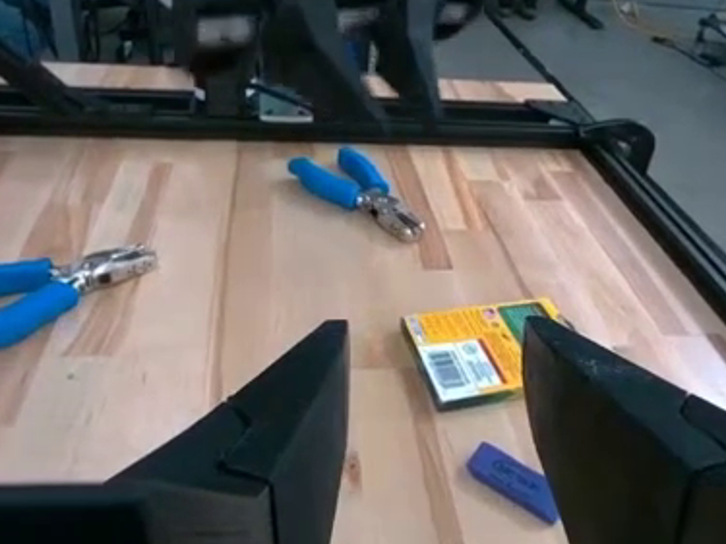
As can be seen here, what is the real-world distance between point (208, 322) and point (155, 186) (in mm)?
178

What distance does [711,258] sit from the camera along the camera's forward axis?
48.4cm

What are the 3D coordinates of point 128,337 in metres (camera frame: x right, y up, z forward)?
(-0.143, -0.040, 0.394)

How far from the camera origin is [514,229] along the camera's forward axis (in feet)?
1.724

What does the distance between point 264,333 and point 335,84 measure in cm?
16.7

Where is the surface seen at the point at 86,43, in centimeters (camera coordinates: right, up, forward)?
(-69.0, 57.2, 157.4)

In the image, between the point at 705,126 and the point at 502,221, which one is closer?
the point at 502,221

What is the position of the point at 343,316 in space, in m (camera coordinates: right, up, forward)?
(-0.012, -0.029, 0.425)

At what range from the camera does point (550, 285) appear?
0.467m

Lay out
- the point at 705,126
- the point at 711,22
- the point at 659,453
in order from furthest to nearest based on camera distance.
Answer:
1. the point at 711,22
2. the point at 705,126
3. the point at 659,453

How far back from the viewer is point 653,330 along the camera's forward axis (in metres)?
0.435

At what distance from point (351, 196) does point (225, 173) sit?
121 mm

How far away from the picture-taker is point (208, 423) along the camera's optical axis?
71 mm

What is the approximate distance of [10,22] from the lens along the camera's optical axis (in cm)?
157.2

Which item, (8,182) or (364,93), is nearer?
(364,93)

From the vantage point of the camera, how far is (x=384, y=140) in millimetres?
630

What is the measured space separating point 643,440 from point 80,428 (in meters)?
0.329

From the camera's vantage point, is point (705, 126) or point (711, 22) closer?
point (705, 126)

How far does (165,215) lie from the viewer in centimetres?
50.0

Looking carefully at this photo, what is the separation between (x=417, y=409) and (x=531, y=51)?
3.563 m

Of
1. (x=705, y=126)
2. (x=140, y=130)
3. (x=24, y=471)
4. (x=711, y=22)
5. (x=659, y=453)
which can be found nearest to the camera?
(x=659, y=453)

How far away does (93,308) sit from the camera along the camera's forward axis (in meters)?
0.412

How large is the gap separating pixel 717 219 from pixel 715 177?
0.347 meters
